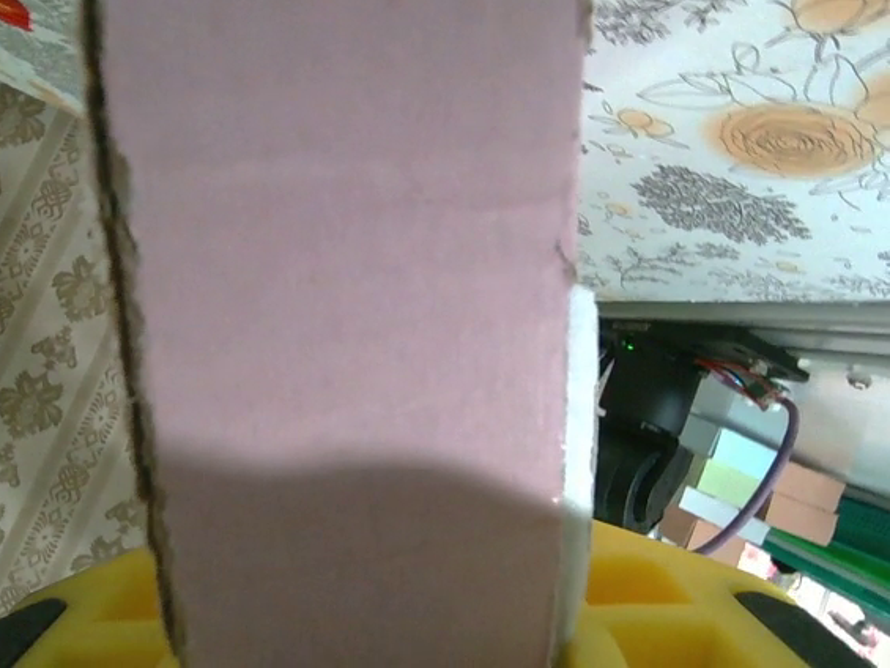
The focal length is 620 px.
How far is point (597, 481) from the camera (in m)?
0.420
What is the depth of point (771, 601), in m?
0.060
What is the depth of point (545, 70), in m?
0.048
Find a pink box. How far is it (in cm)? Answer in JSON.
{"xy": [341, 227], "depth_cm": 4.9}
